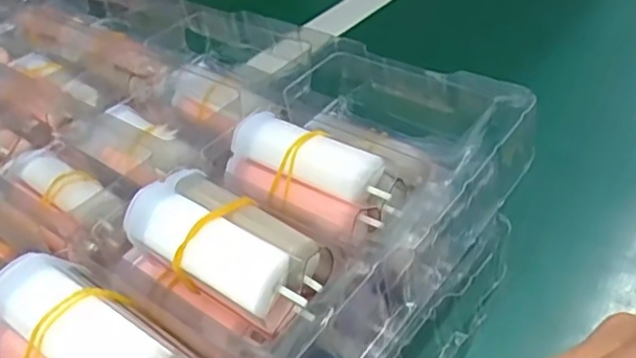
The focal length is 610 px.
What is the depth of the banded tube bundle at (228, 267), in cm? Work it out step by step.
Endpoints: (129, 203), (313, 317)
Actual size ≈ 7.1 cm
Apparent size = √((313 − 129)² + (317 − 203)²) = 216 px
Distance from the camera = focal length × actual size / apparent size = 610 × 7.1 / 216 = 20.1 cm
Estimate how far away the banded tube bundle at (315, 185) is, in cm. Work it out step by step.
Endpoints: (231, 139), (395, 211)
Actual size ≈ 6.7 cm
Apparent size = √((395 − 231)² + (211 − 139)²) = 179 px
Distance from the camera = focal length × actual size / apparent size = 610 × 6.7 / 179 = 22.8 cm
